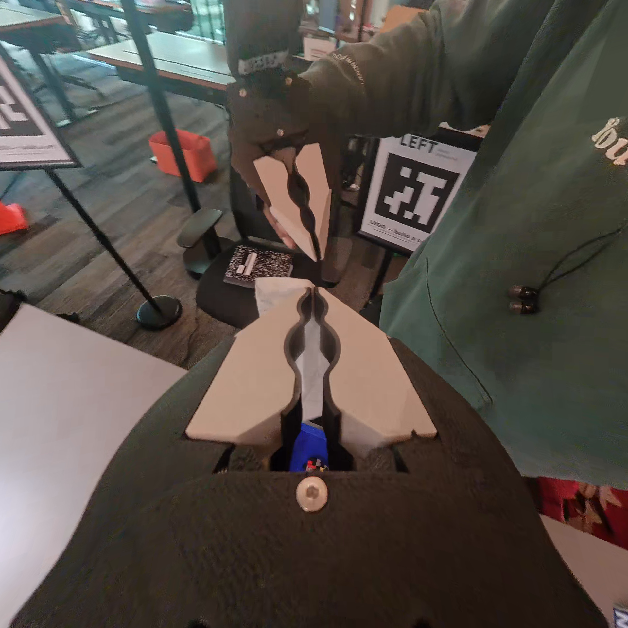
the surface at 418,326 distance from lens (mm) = 383
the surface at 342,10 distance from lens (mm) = 2717
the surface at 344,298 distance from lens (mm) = 1733
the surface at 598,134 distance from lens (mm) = 185
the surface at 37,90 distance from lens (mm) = 3011
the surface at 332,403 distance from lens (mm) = 72
